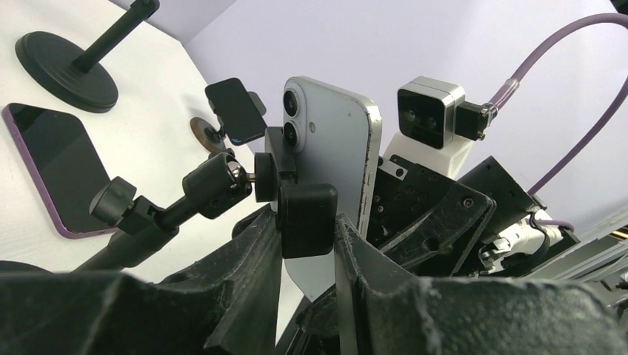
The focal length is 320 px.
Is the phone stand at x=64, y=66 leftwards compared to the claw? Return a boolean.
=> True
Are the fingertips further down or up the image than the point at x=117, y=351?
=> Up.
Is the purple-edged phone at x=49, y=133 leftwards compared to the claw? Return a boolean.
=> True
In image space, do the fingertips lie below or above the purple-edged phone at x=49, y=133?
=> Below.
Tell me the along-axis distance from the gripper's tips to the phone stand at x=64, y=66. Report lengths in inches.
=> Approx. 10.3 inches.
